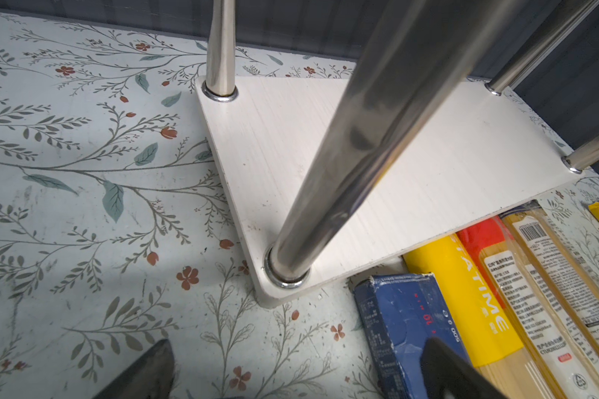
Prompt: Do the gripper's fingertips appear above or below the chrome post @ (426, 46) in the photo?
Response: below

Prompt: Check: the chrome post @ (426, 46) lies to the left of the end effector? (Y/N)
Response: N

